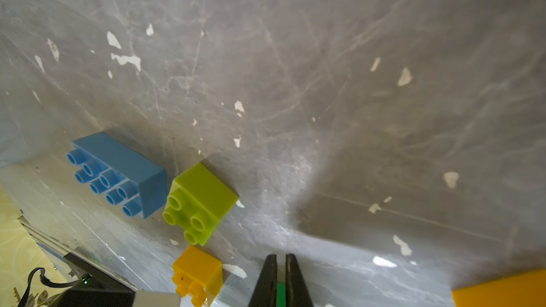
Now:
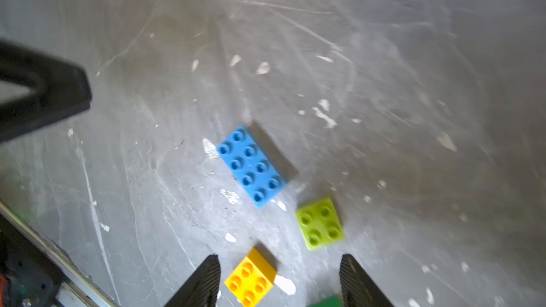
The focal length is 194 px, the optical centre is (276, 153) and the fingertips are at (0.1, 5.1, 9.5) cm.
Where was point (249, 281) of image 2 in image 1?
[188, 287]
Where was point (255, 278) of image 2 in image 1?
[191, 282]
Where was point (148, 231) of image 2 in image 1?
[137, 253]
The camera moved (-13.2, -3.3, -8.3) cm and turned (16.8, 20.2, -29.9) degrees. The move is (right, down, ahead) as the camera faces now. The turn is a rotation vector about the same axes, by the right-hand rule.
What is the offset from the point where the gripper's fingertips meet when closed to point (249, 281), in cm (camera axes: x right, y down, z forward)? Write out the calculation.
In image 1: (188, 287)
Lens distortion: small
With the camera's turn undone = (188, 287) rotated by (-16.8, -20.2, 29.9) degrees = (-108, 338)
Shift in x = -108 − 249 = -357 px
Pixels from centre = -108 − 276 = -384 px
Depth = (focal length × move right − pixels from centre × move ahead) / shift = (194 × (-13.2) − (-384) × (-8.3)) / (-357) = (-2560.8 − 3187.2) / (-357) = -5748 / (-357) = 16.1 cm
Right of the camera ≈ -2.3 cm
Down from the camera ≈ 10.0 cm
Offset = (right, down, depth) − fingertips = (-2.3, 10.0, 16.1) − (0.1, 5.1, 9.5) = (-2.4, 4.9, 6.6) cm
Between the fingers? no
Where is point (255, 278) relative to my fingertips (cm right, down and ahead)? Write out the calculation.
In image 1: (191, 282)
Lens distortion: small
With the camera's turn undone = (191, 282) rotated by (-16.8, -20.2, 29.9) degrees = (-90, 329)
Shift in x = -90 − 255 = -345 px
Pixels from centre = -90 − 276 = -366 px
Depth = (focal length × move right − pixels from centre × move ahead) / shift = (194 × (-13.2) − (-366) × (-8.3)) / (-345) = (-2560.8 − 3037.8) / (-345) = -5598.6 / (-345) = 16.2 cm
Right of the camera ≈ -1.8 cm
Down from the camera ≈ 9.8 cm
Offset = (right, down, depth) − fingertips = (-1.8, 9.8, 16.2) − (0.1, 5.1, 9.5) = (-1.9, 4.7, 6.7) cm
Between the fingers? no
